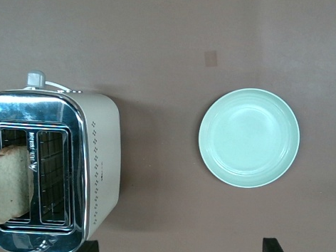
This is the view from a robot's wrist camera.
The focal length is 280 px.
Input: How far the fingers are from the toaster at (98, 152)?
[a] 100 mm
[b] 212 mm
[c] 310 mm
[d] 145 mm
Output: c
